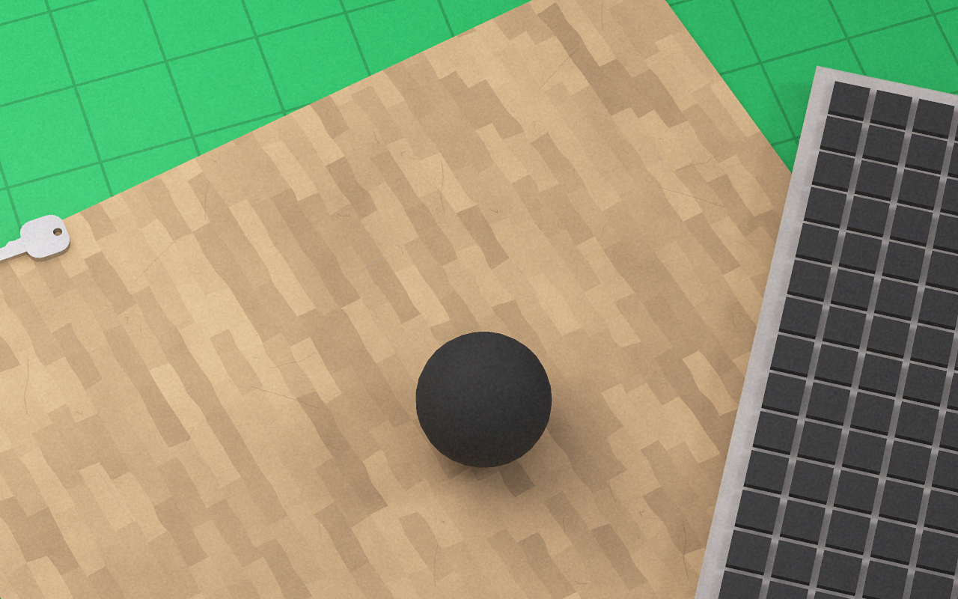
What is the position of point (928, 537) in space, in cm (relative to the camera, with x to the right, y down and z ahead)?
(18.5, 9.8, 137.9)

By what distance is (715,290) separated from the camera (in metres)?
1.455

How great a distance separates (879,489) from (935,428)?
37 millimetres

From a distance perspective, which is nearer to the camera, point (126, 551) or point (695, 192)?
point (126, 551)

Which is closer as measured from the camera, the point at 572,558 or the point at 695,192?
the point at 572,558

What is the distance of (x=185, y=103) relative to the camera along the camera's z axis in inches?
59.04

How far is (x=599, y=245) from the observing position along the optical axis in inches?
57.69

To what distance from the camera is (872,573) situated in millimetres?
1370

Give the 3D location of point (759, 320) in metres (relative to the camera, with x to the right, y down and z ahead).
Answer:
(0.120, 0.009, 1.434)

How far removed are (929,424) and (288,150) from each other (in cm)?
30.9

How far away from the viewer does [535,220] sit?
1.471 metres

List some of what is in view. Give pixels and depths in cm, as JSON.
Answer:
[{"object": "key", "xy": [38, 240], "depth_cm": 145.7}]

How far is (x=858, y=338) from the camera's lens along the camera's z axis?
1.425 m

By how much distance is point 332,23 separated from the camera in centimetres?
152.3

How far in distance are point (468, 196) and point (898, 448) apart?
0.732 ft

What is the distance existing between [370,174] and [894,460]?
0.267m

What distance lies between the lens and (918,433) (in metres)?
1.403
